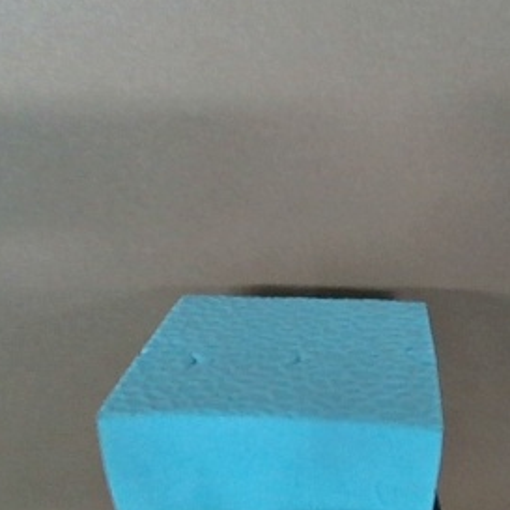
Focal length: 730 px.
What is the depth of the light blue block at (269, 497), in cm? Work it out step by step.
True size ≈ 5.5 cm
Edges: (110, 493), (431, 503)
Size in pixels = √((431 − 110)² + (503 − 493)²) = 321 px
Depth = focal length × true size ÷ size in pixels = 730 × 5.5 ÷ 321 = 12.5 cm
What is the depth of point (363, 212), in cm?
18.3
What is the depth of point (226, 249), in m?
0.189
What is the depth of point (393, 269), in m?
0.187
